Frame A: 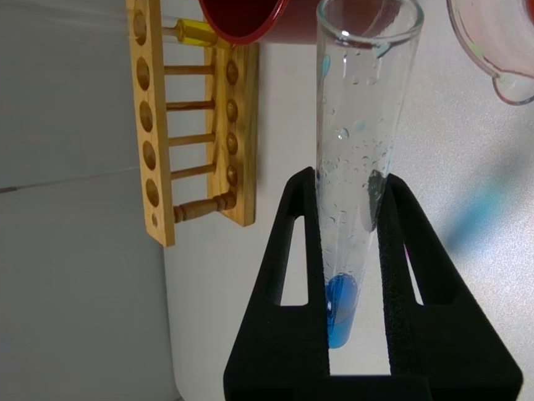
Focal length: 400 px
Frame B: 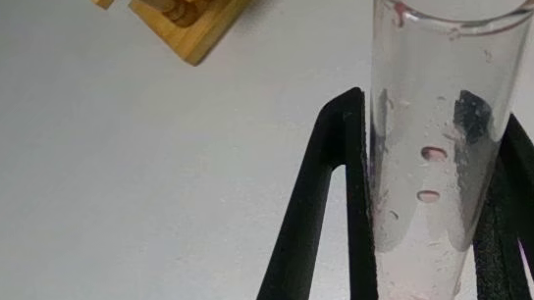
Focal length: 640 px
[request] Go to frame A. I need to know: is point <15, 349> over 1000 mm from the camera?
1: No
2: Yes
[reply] 1
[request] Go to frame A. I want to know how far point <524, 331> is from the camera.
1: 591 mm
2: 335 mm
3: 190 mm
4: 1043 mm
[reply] 3
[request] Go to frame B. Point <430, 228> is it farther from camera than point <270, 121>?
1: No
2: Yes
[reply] 1
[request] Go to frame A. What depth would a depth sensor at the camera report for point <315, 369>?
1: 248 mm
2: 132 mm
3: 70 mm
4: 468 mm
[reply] 3
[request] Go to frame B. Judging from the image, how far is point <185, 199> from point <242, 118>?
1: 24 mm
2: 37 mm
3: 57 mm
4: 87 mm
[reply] 3
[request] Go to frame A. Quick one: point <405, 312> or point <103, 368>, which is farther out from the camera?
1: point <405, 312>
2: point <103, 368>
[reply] 2
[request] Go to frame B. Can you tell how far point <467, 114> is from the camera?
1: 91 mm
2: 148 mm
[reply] 1
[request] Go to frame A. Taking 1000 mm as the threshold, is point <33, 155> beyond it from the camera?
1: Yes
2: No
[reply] 2
